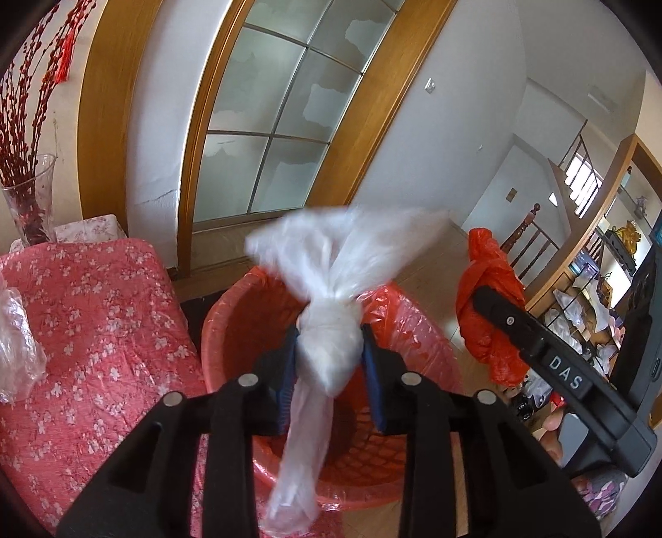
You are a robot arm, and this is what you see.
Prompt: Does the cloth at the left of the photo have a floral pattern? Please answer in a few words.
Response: Yes, it is floral.

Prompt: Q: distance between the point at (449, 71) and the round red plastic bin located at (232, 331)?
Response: 74.2 in.

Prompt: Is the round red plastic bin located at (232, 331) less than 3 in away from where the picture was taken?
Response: No.

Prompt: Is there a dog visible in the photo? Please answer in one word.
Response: No

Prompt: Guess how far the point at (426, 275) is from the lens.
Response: 78.2 in.

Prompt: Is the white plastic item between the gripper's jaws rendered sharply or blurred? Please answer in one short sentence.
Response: The white plastic item appears blurred, particularly towards its top.

